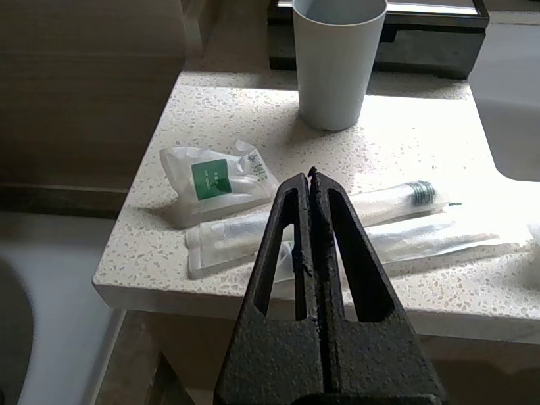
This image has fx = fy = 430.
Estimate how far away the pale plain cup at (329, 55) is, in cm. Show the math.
Actual size ≈ 6.5 cm
Edges: (296, 55), (375, 55)
Size in the image = 375 - 296 = 79 px
Depth = focal length * actual size / size in the image = 430 * 6.5 / 79 = 35.4 cm
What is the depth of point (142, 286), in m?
0.314
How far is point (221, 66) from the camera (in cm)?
48.8
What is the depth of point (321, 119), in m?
0.400
